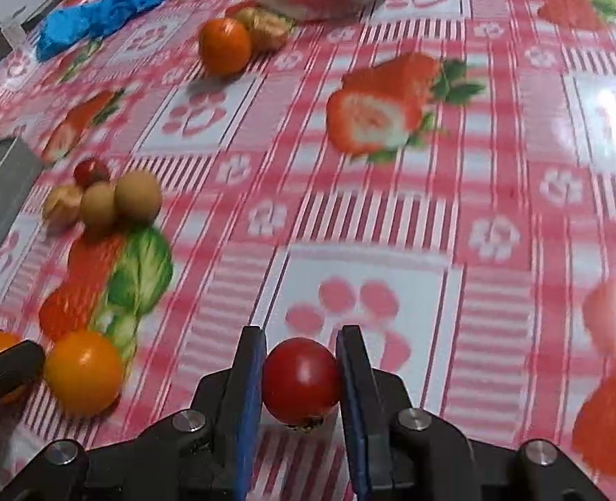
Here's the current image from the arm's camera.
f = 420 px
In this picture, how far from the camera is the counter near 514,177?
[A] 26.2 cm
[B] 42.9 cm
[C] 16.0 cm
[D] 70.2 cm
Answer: C
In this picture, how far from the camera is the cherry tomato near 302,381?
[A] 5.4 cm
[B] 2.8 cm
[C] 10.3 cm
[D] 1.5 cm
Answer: C
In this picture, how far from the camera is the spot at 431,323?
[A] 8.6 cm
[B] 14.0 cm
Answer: B
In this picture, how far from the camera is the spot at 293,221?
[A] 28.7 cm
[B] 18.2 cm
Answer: B
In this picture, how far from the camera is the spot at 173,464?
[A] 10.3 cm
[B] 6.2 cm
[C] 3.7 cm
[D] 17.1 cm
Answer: B
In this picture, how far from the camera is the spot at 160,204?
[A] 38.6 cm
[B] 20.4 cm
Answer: B
